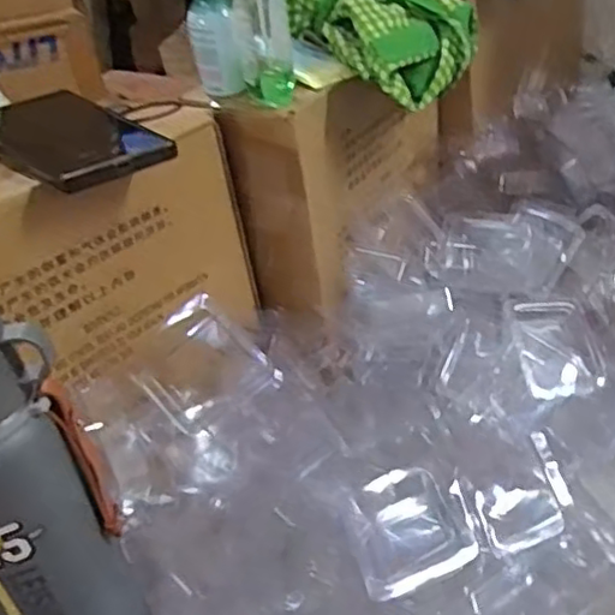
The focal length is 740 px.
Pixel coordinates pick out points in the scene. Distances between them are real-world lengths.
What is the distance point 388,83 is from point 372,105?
0.322 ft

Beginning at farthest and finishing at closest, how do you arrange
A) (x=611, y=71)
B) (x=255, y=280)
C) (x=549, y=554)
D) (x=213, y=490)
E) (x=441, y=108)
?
(x=611, y=71), (x=441, y=108), (x=255, y=280), (x=213, y=490), (x=549, y=554)

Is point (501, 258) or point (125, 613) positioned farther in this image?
point (501, 258)

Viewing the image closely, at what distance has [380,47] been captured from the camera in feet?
1.910

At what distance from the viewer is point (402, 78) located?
0.590 meters

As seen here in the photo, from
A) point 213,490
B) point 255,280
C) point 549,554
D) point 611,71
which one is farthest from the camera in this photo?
point 611,71

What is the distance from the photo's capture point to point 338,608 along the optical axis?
0.496 metres

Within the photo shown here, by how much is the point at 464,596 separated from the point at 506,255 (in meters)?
0.336

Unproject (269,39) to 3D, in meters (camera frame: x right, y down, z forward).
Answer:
(-0.024, -0.201, 0.583)

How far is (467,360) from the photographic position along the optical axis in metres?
0.631

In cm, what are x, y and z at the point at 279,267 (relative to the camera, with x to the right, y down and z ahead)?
(-2.1, -3.4, 65.2)

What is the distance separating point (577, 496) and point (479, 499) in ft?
0.235

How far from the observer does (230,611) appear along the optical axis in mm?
513

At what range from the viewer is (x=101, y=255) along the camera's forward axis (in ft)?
1.785

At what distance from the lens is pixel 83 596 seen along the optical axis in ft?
1.632

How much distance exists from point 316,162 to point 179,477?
26.7 cm

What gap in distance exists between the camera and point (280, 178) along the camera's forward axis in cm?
60.3

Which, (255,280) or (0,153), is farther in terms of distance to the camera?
(255,280)

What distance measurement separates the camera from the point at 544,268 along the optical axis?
692 mm

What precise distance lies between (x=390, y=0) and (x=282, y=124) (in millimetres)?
145

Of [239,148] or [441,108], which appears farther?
[441,108]

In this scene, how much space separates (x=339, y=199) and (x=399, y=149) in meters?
0.122

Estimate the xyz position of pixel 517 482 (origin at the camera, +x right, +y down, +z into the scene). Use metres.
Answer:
(0.155, 0.128, 0.520)
